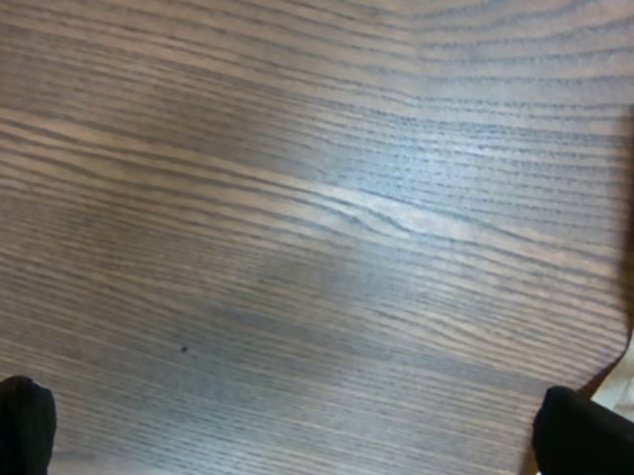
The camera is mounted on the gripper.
Can you tell me whether point (203, 104) or point (21, 442) is closer to the camera?
a. point (21, 442)
b. point (203, 104)
=> a
